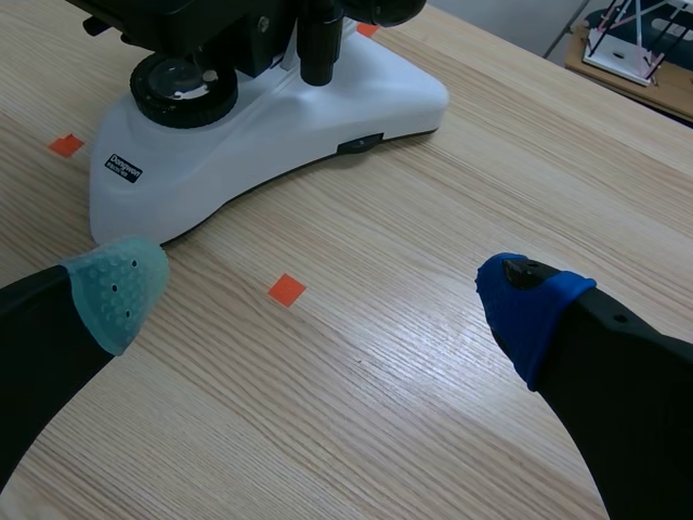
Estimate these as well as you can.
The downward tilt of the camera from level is 61°.
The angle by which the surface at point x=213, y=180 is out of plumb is 6°.
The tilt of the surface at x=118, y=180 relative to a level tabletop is 22°.
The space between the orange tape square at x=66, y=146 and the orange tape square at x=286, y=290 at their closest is 7.7 inches.
